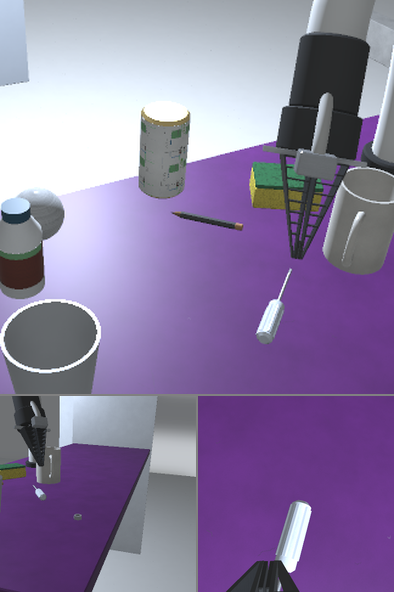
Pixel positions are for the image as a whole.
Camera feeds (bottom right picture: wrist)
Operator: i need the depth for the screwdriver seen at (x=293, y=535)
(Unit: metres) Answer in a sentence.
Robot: Looking through the camera, the screwdriver seen at (x=293, y=535) is about 0.162 m away.
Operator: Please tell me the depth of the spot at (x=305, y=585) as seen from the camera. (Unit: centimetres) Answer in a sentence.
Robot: Measured from the camera, the spot at (x=305, y=585) is 16.8 cm away.
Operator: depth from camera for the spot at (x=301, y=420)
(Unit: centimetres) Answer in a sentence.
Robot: Along the camera's viewing axis, the spot at (x=301, y=420) is 22.7 cm out.
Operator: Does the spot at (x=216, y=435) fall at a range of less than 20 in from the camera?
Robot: Yes.
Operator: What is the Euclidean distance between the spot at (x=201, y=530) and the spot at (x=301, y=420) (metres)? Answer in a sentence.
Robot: The straight-line distance between the spot at (x=201, y=530) and the spot at (x=301, y=420) is 0.153 m.
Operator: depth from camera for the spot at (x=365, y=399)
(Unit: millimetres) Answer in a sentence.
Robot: The spot at (x=365, y=399) is at a depth of 248 mm.
